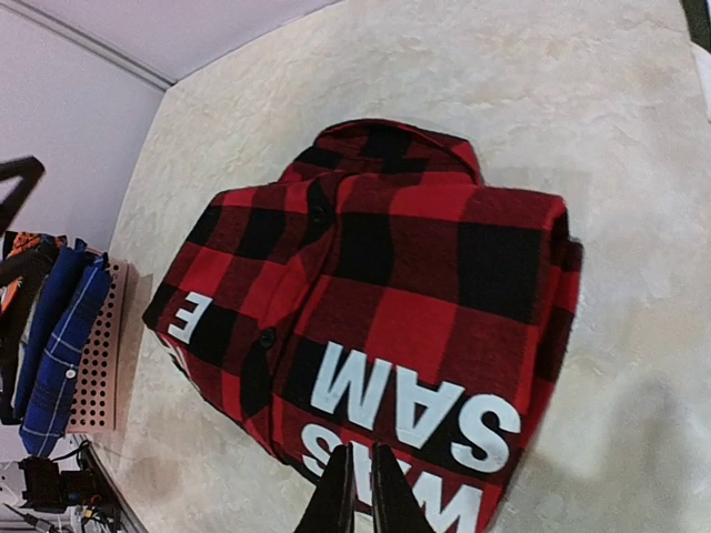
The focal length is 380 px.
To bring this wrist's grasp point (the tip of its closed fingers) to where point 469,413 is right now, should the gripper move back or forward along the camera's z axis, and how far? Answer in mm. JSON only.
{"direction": "forward", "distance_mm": 60}

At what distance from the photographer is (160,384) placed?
15.49 inches

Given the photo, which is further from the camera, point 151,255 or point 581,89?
point 151,255

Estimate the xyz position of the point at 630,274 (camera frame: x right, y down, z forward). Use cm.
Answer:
(14.4, 0.5, 16.4)

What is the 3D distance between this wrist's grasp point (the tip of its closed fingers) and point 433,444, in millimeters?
78

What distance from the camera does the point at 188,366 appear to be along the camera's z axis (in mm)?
242

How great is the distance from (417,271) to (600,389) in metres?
0.12

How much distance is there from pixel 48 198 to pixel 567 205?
784mm

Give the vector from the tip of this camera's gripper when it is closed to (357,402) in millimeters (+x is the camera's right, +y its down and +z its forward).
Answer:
(-1, 15, 85)

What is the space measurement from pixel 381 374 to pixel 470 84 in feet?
0.69

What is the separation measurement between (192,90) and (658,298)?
684mm

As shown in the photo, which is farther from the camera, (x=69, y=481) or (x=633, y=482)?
(x=69, y=481)

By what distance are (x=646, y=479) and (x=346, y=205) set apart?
0.22 meters

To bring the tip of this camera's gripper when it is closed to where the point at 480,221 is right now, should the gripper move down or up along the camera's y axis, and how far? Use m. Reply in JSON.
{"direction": "up", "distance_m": 0.071}

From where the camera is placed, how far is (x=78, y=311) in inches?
14.48

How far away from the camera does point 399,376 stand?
173 millimetres

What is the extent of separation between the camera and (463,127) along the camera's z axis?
9.64 inches

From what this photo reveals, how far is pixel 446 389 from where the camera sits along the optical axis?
0.526 feet

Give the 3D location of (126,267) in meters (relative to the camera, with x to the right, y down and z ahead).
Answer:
(-0.366, 0.003, 0.525)

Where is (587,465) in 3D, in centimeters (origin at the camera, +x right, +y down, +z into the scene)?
(11.8, 10.3, 15.2)

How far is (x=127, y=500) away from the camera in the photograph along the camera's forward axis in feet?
1.32

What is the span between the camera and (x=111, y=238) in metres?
0.66

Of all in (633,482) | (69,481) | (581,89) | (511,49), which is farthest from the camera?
(69,481)

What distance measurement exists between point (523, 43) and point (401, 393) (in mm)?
253

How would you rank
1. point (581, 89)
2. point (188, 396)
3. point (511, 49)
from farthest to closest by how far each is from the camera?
point (188, 396), point (511, 49), point (581, 89)

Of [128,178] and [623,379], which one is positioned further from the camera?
[128,178]

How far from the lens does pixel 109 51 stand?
0.56 m
